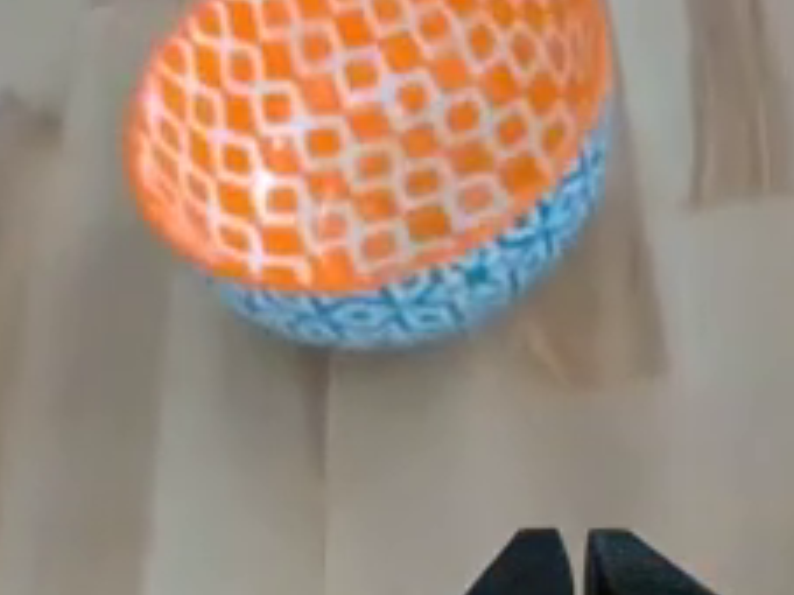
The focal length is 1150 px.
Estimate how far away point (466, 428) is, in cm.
27.9
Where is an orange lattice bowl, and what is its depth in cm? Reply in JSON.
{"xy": [372, 99], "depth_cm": 31.4}
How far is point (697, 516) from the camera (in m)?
0.256
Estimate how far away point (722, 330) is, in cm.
27.8
